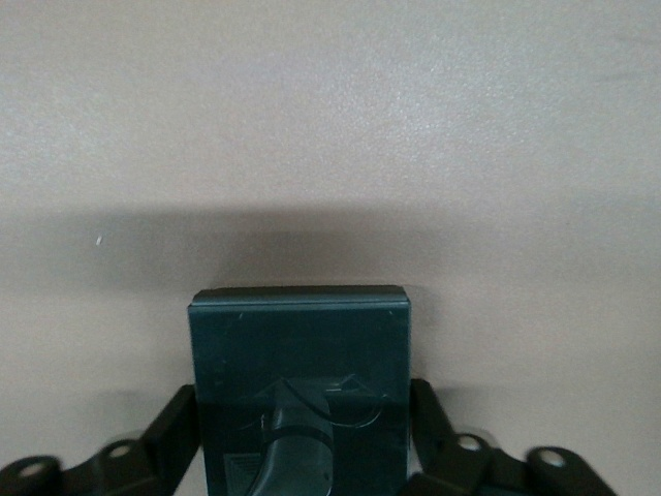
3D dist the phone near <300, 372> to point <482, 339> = 66 mm.
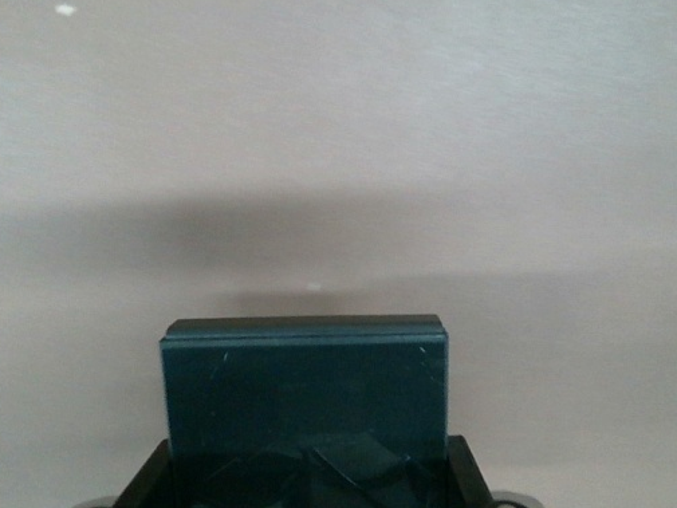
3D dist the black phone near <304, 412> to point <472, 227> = 105 mm.
